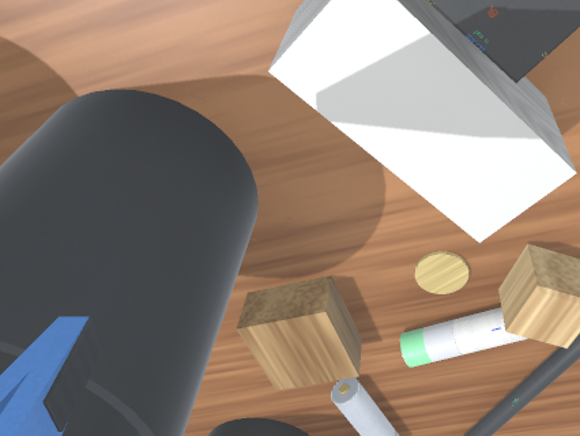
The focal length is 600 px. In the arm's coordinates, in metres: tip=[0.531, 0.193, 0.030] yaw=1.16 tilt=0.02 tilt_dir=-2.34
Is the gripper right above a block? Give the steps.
Block: at (421, 97)
Spot straight below the gripper: (433, 129)
Gap right in the picture ≈ -0.004 m
Gap up in the picture ≈ 0.008 m
Picture right, in the arm's axes = (cos(yaw), sin(yaw)) = (cos(1.16), sin(1.16)) = (0.399, 0.917)
Picture up, in the arm's axes = (-sin(yaw), cos(yaw)) = (-0.917, 0.399)
Move = gap right * picture right + gap up * picture up = -0.004 * (0.399, 0.917) + 0.008 * (-0.917, 0.399) = (-0.009, 0.000) m
Goal = tip + move = (0.531, 0.193) + (-0.009, 0.000) = (0.522, 0.193) m
Distance to move = sqrt((-0.009)^2 + 0.000^2) = 0.009 m
Lined up (within 0.02 m)? 0.009 < 0.02, so yes
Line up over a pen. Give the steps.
Pen: at (552, 368)
Spot straight below the gripper: (433, 129)
Gap right in the picture ≈ 0.060 m
Gap up in the picture ≈ -0.133 m
Picture right, in the arm's axes = (cos(yaw), sin(yaw)) = (cos(1.16), sin(1.16)) = (0.399, 0.917)
Picture up, in the arm's axes = (-sin(yaw), cos(yaw)) = (-0.917, 0.399)
Move = gap right * picture right + gap up * picture up = 0.060 * (0.399, 0.917) + (-0.133) * (-0.917, 0.399) = (0.146, 0.002) m
Goal = tip + move = (0.531, 0.193) + (0.146, 0.002) = (0.677, 0.195) m
Distance to move = sqrt(0.146^2 + 0.002^2) = 0.146 m
Lined up before moving (within 0.02 m)? 0.146 >= 0.02, so no
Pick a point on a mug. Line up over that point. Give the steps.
Mug: at (105, 248)
Spot straight below the gripper: (433, 129)
Gap right in the picture ≈ -0.076 m
Gap up in the picture ≈ -0.020 m
Picture right, in the arm's axes = (cos(yaw), sin(yaw)) = (cos(1.16), sin(1.16)) = (0.399, 0.917)
Picture up, in the arm's axes = (-sin(yaw), cos(yaw)) = (-0.917, 0.399)
Move = gap right * picture right + gap up * picture up = -0.076 * (0.399, 0.917) + (-0.020) * (-0.917, 0.399) = (-0.012, -0.078) m
Goal = tip + move = (0.531, 0.193) + (-0.012, -0.078) = (0.519, 0.115) m
Distance to move = sqrt((-0.012)^2 + (-0.078)^2) = 0.079 m
Lined up before moving (within 0.02 m)? 0.079 >= 0.02, so no
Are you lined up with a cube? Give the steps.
Cube: at (549, 296)
Spot straight below the gripper: (433, 129)
Gap right in the picture ≈ 0.045 m
Gap up in the picture ≈ -0.074 m
Picture right, in the arm's axes = (cos(yaw), sin(yaw)) = (cos(1.16), sin(1.16)) = (0.399, 0.917)
Picture up, in the arm's axes = (-sin(yaw), cos(yaw)) = (-0.917, 0.399)
Move = gap right * picture right + gap up * picture up = 0.045 * (0.399, 0.917) + (-0.074) * (-0.917, 0.399) = (0.086, 0.012) m
Goal = tip + move = (0.531, 0.193) + (0.086, 0.012) = (0.617, 0.205) m
Distance to move = sqrt(0.086^2 + 0.012^2) = 0.087 m
Lined up (within 0.02 m)? 0.087 >= 0.02, so no
